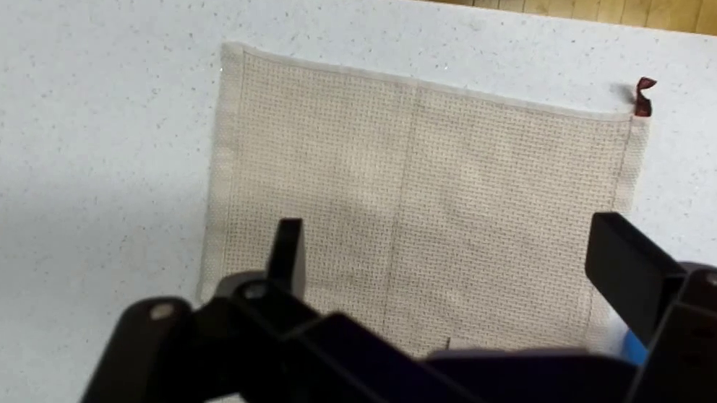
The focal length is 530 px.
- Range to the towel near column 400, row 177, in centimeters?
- about 43.9 cm
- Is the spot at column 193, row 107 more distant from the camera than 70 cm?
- no
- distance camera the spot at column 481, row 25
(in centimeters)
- about 41.5 cm
